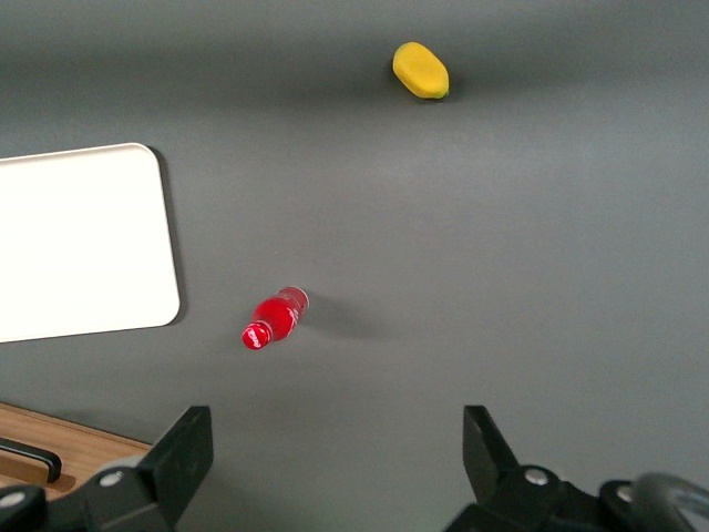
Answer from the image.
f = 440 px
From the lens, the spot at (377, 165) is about 23.3 inches away.
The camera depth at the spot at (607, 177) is 22.8 inches.
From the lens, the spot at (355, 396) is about 25.0 inches away.
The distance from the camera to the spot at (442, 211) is 23.5 inches.
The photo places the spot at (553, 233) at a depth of 23.2 inches.
